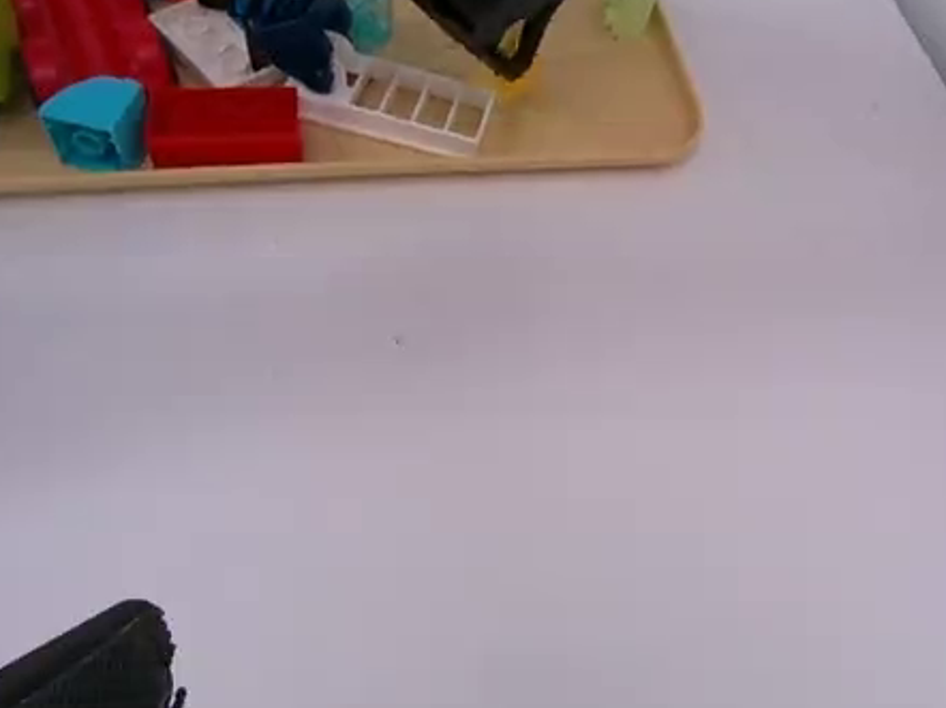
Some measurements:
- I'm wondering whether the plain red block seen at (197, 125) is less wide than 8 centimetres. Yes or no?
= yes
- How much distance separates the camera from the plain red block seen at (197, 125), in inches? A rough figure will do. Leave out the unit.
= 14
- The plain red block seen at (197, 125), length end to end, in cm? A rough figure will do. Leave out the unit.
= 6
